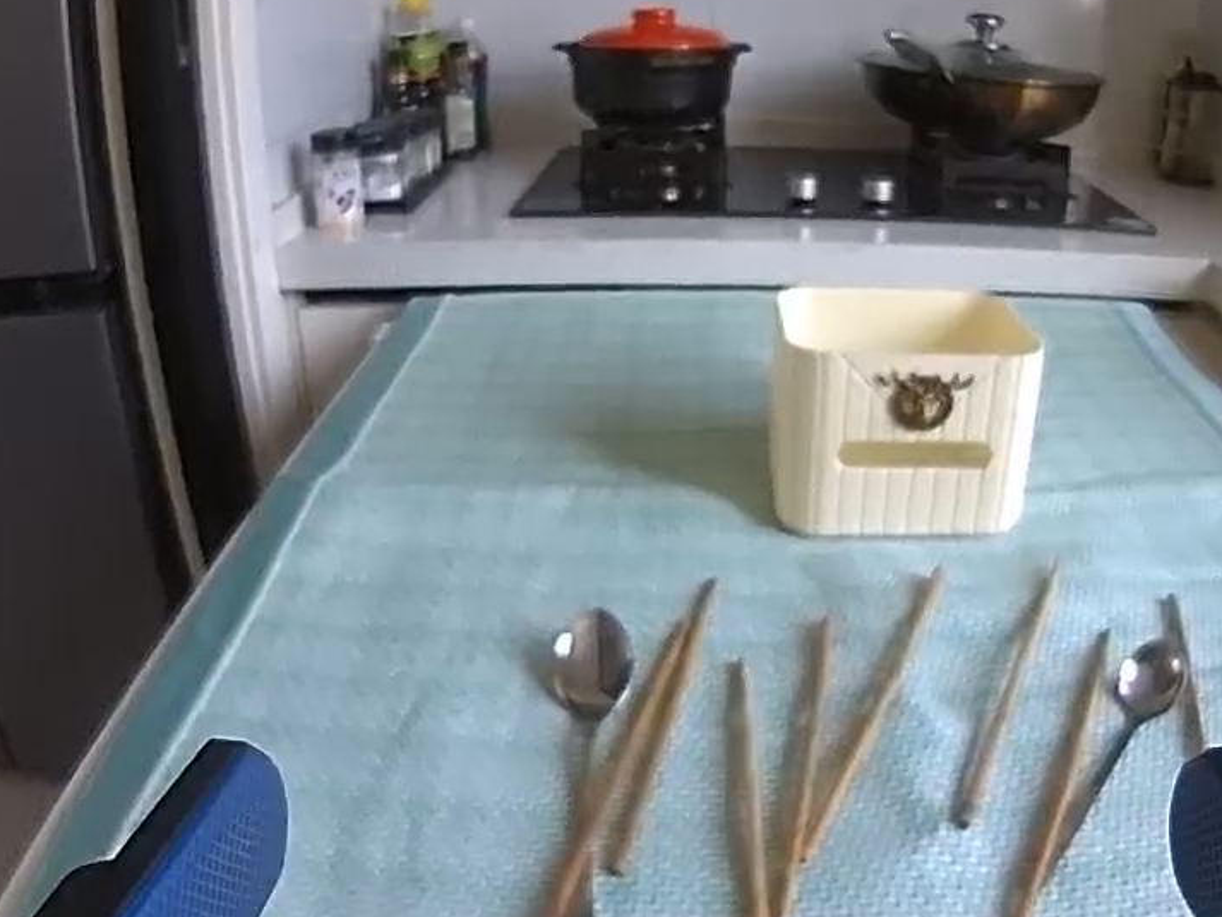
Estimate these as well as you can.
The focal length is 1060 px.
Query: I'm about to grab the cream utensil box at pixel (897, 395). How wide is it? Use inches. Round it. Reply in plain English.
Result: The real-world width of the cream utensil box at pixel (897, 395) is close to 6 in.
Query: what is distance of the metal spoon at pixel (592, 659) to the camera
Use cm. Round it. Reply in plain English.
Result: The distance from the camera to the metal spoon at pixel (592, 659) is 53 cm.
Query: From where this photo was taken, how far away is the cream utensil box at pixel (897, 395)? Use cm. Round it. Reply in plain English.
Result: In camera coordinates, the cream utensil box at pixel (897, 395) has a depth of 63 cm.
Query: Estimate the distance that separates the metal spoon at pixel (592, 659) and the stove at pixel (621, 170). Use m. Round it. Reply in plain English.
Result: A string stretched from the metal spoon at pixel (592, 659) to the stove at pixel (621, 170) would measure 0.87 m.
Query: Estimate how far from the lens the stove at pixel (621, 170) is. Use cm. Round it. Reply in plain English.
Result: Relative to the camera, the stove at pixel (621, 170) sits at a depth of 128 cm.
